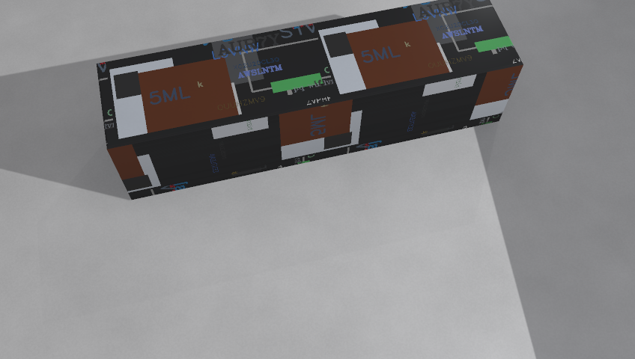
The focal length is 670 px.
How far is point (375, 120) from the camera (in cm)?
29.0
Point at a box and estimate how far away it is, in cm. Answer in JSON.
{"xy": [304, 93], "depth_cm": 27.3}
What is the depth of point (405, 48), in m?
0.285
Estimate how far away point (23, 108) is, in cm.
32.0
